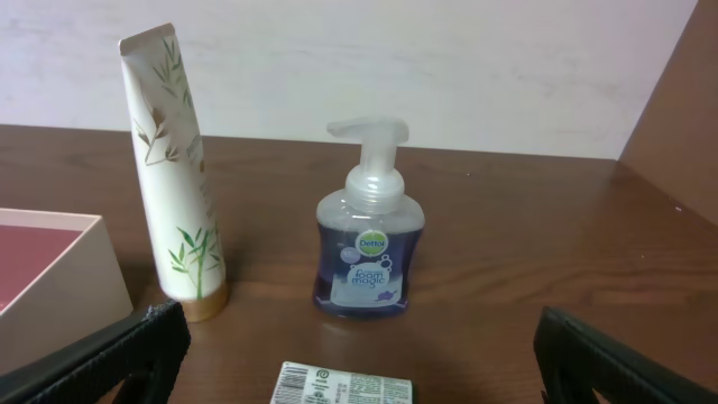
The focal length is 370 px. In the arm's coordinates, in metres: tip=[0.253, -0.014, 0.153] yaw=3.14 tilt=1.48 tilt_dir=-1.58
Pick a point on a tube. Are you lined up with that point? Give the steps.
Tube: pixel (177, 201)
Where the gripper would land, going straight down: below the image
Offset right in the image ≈ -0.113 m
Offset up in the image ≈ 0.138 m
Image right, in the arm's axes = (cos(yaw), sin(yaw)) = (cos(3.14), sin(3.14)) = (-1.000, 0.002)
Image up, in the arm's axes = (-sin(yaw), cos(yaw)) = (-0.002, -1.000)
Move = offset right * image right + offset up * image up = -0.113 * (-1.000, 0.002) + 0.138 * (-0.002, -1.000) = (0.113, -0.138) m
Goal = tip + move = (0.253, -0.014) + (0.113, -0.138) = (0.366, -0.152) m
Distance to move = sqrt(0.113^2 + (-0.138)^2) = 0.178 m
Lined up (within 0.02 m)? 0.178 >= 0.02, so no
